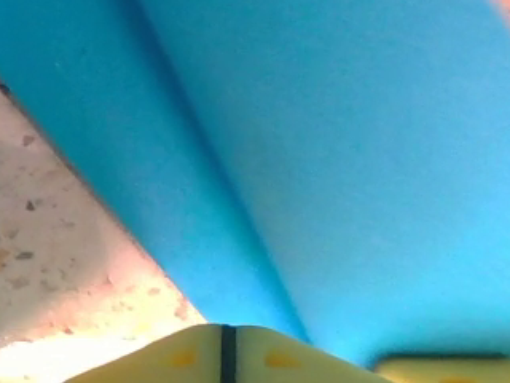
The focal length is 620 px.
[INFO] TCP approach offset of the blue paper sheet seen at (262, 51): 0.021 m.
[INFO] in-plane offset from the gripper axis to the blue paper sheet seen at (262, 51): Right by 0.004 m, up by 0.041 m.
